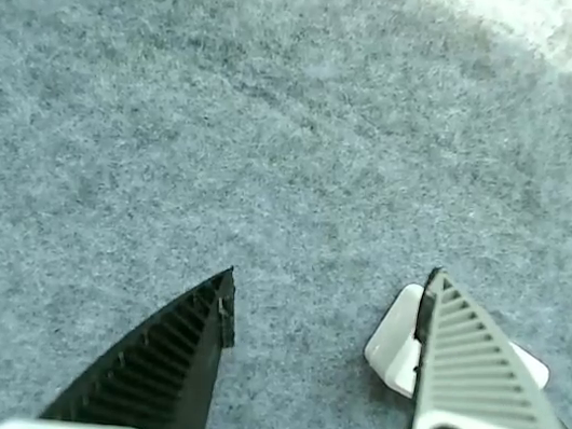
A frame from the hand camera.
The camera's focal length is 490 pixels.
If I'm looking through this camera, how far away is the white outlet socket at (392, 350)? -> 14.0 cm
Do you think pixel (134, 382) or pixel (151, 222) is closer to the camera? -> Pixel (134, 382)
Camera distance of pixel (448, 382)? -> 9.2 cm
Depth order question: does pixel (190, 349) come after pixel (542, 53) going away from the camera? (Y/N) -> N
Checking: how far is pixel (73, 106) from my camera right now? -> 13.5 cm
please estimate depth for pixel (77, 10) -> 13.1 cm
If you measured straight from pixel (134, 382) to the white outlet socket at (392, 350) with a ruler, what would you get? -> 7.8 cm
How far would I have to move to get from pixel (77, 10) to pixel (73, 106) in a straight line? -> 2.6 cm
